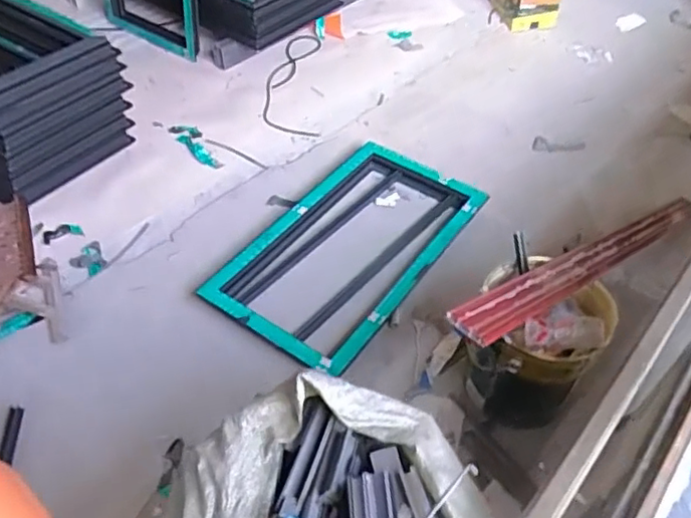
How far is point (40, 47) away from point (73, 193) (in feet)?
1.748

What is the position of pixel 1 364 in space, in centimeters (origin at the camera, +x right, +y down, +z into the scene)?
(-93.4, 28.8, 166.0)

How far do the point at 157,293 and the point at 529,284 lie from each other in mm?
1062

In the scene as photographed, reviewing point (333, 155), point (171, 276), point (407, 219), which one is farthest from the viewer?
point (333, 155)

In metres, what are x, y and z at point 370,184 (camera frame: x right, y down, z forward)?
(0.084, -0.257, 2.108)

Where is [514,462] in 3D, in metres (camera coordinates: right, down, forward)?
(0.412, 0.495, 1.496)

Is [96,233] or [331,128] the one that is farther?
[331,128]

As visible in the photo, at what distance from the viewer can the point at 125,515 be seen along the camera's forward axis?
135.9cm

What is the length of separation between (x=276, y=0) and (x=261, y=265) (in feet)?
4.522

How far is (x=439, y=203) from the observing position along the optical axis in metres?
2.060

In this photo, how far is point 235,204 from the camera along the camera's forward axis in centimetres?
206.5

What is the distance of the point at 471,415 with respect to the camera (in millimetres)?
1538

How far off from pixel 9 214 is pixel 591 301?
149.6 centimetres

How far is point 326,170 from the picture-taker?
2214 millimetres

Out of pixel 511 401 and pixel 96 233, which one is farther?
pixel 96 233

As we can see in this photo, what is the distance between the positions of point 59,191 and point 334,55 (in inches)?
53.22

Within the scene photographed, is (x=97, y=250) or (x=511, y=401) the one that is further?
(x=97, y=250)

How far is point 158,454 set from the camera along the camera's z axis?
1.452 m

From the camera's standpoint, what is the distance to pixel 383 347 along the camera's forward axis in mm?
1721

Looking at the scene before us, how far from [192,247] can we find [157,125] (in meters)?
0.665

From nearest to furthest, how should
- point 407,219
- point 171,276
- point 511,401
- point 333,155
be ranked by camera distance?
point 511,401 < point 171,276 < point 407,219 < point 333,155

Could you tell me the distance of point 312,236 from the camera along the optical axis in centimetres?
192.5

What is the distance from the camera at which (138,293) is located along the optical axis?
1.791 meters
